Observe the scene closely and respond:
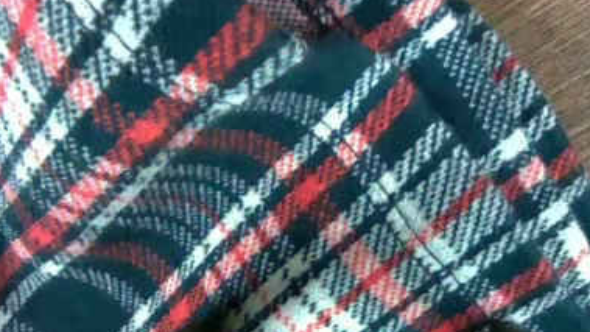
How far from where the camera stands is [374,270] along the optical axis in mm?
89

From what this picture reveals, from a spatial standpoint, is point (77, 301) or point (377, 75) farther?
point (77, 301)

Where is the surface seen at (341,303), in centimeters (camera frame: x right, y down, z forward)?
(0.9, 2.5, 9.3)

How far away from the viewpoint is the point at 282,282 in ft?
0.310

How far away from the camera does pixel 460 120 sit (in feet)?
0.264

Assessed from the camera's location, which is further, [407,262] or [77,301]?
[77,301]

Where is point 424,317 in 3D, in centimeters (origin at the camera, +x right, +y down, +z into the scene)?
(2.5, 2.9, 9.4)

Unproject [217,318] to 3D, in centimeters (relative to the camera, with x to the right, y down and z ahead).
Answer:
(-1.4, 2.9, 9.9)

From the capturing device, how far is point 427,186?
0.271ft

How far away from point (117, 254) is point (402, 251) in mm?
57

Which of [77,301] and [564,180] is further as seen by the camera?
[77,301]

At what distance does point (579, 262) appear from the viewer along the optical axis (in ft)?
0.285

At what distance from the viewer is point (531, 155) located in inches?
3.17

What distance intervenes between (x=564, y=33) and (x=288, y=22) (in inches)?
2.07

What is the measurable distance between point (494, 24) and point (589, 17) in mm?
18

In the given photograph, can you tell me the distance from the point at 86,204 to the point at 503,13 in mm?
86

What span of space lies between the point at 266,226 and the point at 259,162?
1.2 centimetres

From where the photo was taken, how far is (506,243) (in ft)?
0.280

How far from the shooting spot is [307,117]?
0.085 m

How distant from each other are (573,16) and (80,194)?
98mm

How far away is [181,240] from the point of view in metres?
0.101
